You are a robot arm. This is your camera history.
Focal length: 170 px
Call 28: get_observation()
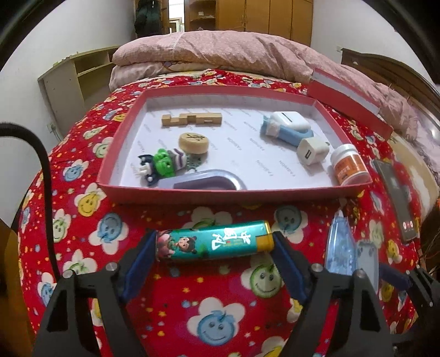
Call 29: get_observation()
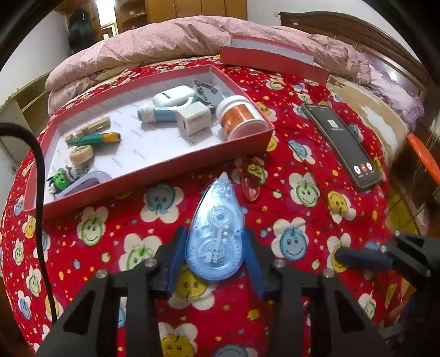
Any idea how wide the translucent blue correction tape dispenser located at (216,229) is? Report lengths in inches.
1.6 inches

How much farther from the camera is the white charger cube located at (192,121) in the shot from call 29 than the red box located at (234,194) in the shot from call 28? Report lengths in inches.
1.5 inches

